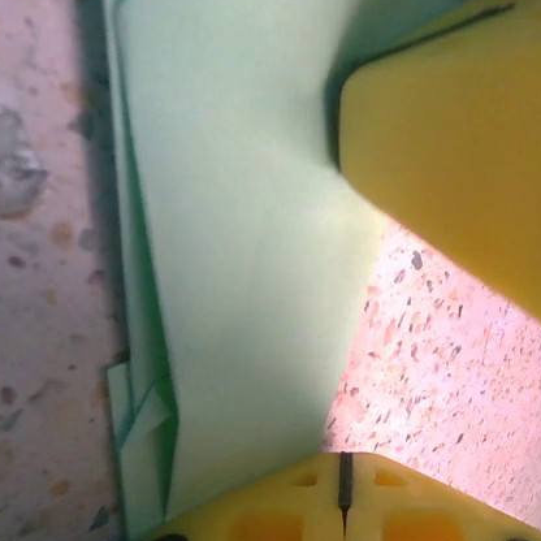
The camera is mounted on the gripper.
- Determine how far the end effector tips are from the paper at (249, 219).
(1) 5.5 cm
(2) 1.4 cm
(3) 0.7 cm
(4) 2.7 cm
- (1)
